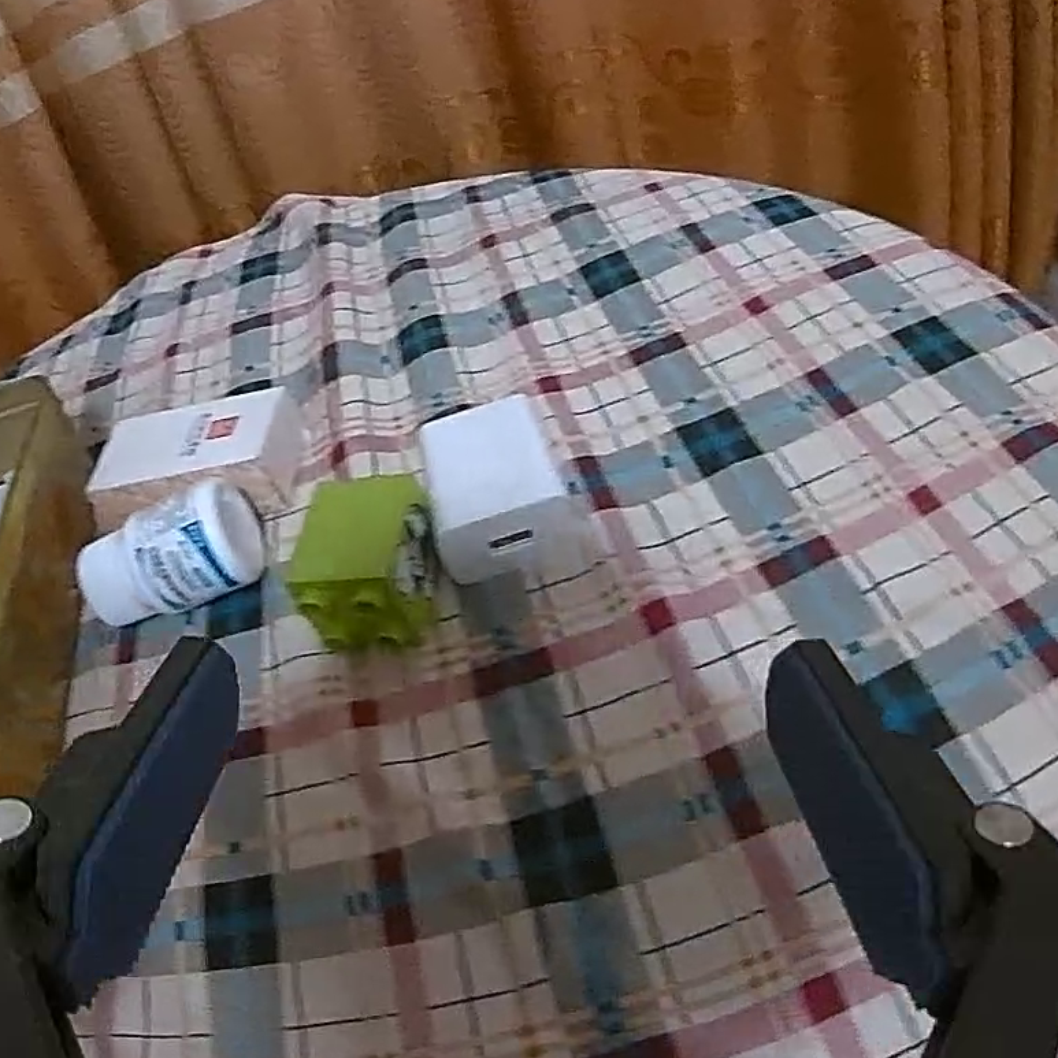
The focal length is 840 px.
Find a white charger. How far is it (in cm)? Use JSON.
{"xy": [497, 509], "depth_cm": 23.1}
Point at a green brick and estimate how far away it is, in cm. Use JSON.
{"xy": [367, 564], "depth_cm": 21.4}
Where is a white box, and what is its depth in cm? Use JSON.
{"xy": [203, 448], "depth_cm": 28.3}
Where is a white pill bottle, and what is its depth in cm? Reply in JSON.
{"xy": [175, 550], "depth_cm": 23.8}
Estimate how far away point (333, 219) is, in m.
0.44
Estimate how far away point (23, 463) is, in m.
0.26
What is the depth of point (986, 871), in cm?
6.3
